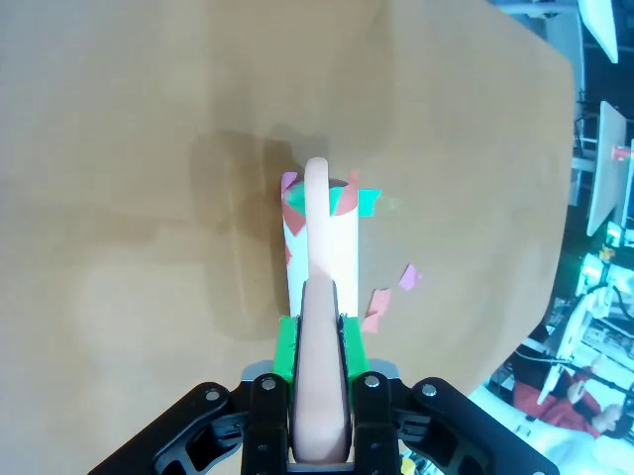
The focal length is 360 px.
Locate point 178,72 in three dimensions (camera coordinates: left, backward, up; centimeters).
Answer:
(7.4, -16.8, 9.1)

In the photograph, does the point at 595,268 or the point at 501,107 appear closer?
the point at 501,107

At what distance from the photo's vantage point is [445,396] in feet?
0.321

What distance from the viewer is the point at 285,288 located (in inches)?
9.80

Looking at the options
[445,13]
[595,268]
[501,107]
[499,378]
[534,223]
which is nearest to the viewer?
[445,13]

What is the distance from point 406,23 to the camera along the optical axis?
0.254 m

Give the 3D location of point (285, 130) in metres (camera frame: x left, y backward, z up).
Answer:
(0.019, -0.218, 0.071)

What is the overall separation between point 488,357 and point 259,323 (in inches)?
18.70

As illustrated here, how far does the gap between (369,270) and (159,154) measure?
0.190 metres

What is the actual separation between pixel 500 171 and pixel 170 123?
1.265 feet

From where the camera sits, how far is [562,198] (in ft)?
2.031

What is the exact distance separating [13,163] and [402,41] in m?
0.283

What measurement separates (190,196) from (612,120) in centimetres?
193.7

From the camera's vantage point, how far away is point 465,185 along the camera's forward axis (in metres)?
0.357

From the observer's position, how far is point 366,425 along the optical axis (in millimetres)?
87

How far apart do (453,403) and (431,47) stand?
0.966 ft

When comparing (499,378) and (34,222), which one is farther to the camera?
(499,378)

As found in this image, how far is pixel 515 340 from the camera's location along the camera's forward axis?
631mm

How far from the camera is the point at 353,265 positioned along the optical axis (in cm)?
19.7

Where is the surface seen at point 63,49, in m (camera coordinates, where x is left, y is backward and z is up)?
(0.125, -0.128, 0.096)

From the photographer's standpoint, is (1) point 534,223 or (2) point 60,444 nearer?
(2) point 60,444

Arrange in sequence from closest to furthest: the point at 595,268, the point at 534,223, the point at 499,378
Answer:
the point at 534,223
the point at 595,268
the point at 499,378

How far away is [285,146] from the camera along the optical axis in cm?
22.1
